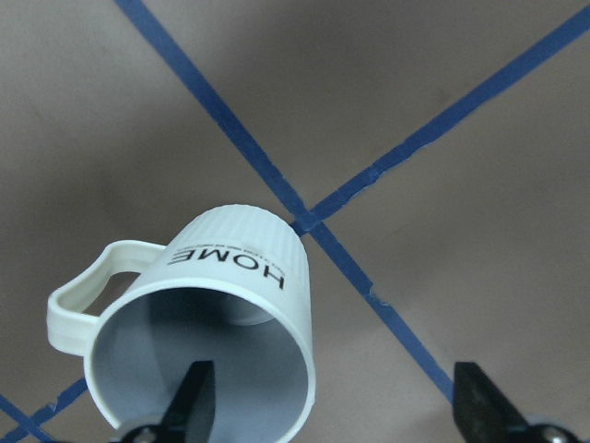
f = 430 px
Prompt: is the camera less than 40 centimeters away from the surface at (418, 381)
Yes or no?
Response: yes

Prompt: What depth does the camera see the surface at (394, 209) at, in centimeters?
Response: 23.3 centimeters

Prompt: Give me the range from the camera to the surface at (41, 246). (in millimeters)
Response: 244 millimeters

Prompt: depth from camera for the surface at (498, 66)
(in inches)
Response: 8.2 inches

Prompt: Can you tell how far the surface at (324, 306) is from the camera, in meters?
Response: 0.254 meters

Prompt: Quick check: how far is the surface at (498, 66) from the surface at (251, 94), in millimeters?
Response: 122 millimeters

